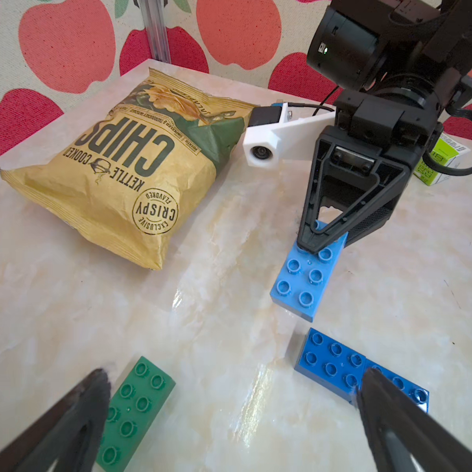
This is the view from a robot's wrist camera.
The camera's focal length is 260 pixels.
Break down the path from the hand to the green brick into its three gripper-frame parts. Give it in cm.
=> left by 7.6, down by 10.9 and forward by 5.6
